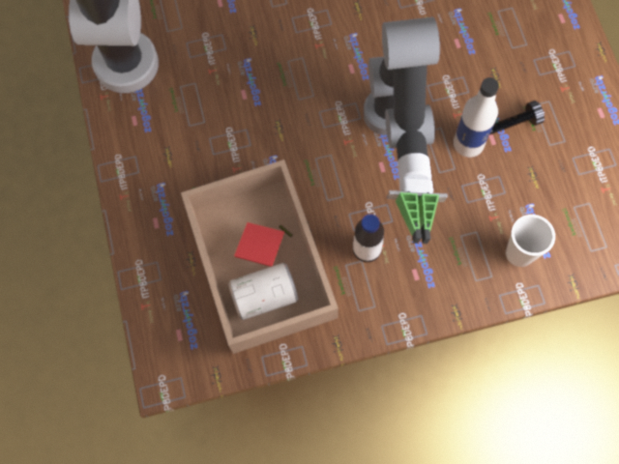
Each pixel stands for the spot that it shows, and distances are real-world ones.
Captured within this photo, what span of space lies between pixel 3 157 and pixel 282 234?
121.1cm

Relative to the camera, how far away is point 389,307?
1529 mm

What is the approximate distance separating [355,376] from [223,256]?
0.73m

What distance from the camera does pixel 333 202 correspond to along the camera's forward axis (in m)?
1.60

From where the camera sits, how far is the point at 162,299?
1545mm

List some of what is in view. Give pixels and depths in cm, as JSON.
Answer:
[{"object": "bolt", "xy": [529, 115], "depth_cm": 161.5}, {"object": "bottle", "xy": [368, 239], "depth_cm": 144.7}]

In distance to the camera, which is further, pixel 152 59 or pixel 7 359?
pixel 7 359

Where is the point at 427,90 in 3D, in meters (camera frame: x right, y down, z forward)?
(0.238, -0.284, 1.672)

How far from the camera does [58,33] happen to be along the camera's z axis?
8.239ft

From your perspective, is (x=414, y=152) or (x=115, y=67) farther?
(x=115, y=67)

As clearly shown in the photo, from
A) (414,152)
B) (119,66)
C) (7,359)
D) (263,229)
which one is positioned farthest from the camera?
(7,359)

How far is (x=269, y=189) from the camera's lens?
5.273ft

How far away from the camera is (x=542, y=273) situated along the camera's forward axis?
1544 mm

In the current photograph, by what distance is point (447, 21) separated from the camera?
1.72 m

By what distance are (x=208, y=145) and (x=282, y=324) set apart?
1.359ft

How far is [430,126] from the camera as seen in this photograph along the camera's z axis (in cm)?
145.2

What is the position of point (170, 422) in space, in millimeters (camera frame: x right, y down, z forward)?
(-354, 488, 2129)

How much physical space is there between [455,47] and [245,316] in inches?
27.71
